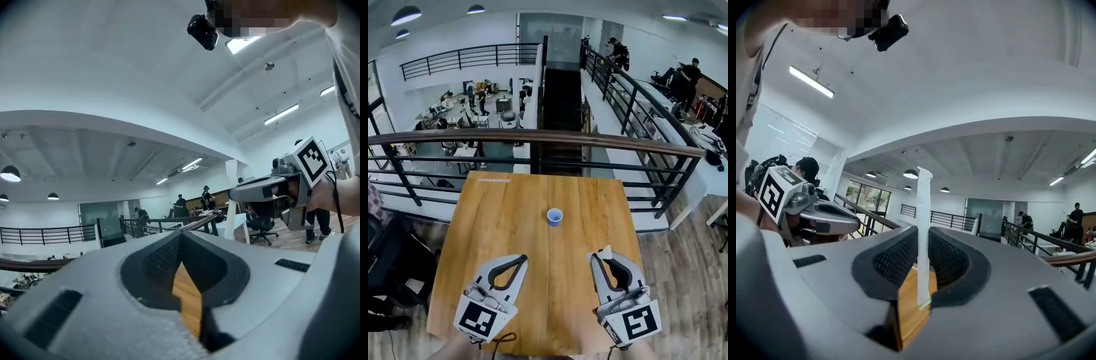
closest between the spot at column 850, row 116 and the spot at column 899, row 217: the spot at column 850, row 116
d(the spot at column 903, row 125, the spot at column 899, row 217): 8.98 m
measured distance the spot at column 921, row 100 to the spot at column 986, row 110: 1.34 m
depth at the spot at column 833, row 127: 2.85 m
depth reading for the spot at column 986, row 110: 0.92 m
measured depth of the spot at column 938, row 130: 1.27 m
the spot at column 850, row 116 distance from the spot at column 833, row 127: 0.71 m
